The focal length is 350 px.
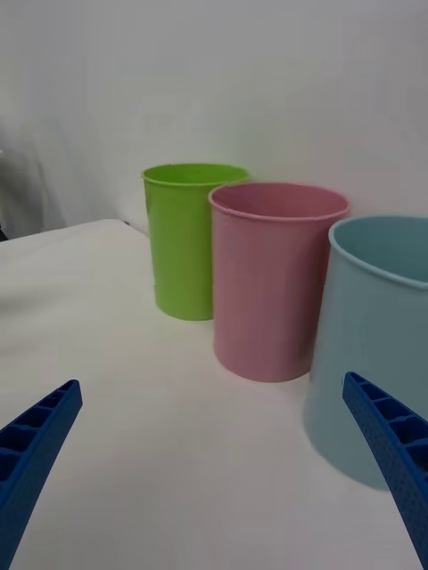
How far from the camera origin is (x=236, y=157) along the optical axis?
58.0cm

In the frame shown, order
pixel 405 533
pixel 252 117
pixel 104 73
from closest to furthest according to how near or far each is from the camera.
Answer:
pixel 405 533, pixel 252 117, pixel 104 73

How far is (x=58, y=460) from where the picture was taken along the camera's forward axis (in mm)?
352

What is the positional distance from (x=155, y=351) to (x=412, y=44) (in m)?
0.462

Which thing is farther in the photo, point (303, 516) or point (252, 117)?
point (252, 117)

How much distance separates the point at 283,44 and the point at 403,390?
439 millimetres

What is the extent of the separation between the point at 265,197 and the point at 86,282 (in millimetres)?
386

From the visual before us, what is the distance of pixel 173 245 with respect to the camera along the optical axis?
0.515 metres

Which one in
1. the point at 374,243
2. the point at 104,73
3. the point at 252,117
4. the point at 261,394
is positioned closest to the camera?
the point at 374,243

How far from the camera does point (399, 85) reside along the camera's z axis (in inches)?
14.23

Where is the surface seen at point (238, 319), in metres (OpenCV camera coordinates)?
(0.034, 0.038, 0.424)

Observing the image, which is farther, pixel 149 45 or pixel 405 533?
pixel 149 45

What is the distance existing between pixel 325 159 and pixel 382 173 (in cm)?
8.0

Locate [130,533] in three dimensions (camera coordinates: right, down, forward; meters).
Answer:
(-0.068, 0.209, 0.294)

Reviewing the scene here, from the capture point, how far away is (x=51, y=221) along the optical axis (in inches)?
64.32

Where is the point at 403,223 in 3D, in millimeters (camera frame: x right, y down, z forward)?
(197, -66, 354)

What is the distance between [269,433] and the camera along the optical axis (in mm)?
384

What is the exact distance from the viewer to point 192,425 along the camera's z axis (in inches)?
15.46

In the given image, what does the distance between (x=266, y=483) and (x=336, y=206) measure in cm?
32.3

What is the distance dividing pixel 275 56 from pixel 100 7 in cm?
53.5

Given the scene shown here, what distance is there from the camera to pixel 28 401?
1.375 ft

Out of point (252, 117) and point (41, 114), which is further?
point (41, 114)

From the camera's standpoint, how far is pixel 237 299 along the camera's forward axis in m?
0.410
